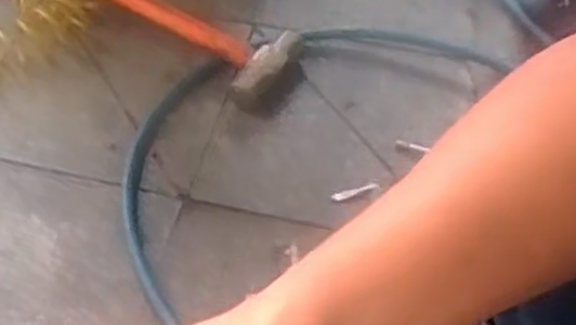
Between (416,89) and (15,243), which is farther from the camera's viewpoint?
(416,89)

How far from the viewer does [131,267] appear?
0.805 m

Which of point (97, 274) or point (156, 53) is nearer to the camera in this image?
point (97, 274)

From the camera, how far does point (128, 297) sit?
783mm

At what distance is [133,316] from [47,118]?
297 mm

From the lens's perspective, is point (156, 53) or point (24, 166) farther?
point (156, 53)

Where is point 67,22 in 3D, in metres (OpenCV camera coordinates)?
(-0.279, -0.178, 0.978)

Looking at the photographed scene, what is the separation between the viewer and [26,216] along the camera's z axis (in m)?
0.841

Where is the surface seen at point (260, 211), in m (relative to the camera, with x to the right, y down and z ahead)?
(-0.030, 0.052, 0.851)

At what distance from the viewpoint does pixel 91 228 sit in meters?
0.831

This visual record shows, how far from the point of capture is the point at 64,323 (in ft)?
2.497

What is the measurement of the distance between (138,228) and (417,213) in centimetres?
54.9

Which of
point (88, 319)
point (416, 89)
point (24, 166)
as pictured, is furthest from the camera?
point (416, 89)

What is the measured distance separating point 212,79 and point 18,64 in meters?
0.242

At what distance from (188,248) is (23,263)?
0.173 meters

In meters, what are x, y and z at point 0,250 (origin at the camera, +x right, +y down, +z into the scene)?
(-0.303, 0.094, 0.813)

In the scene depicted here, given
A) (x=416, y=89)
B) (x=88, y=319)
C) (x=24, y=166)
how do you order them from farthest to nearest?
(x=416, y=89) > (x=24, y=166) > (x=88, y=319)

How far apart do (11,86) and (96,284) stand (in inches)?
12.10

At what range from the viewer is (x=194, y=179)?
0.880 metres

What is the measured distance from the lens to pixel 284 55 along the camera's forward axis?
3.097ft

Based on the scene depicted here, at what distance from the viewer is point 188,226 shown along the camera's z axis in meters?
0.828

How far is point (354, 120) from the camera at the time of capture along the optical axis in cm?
95.7

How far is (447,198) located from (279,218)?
51.9 centimetres
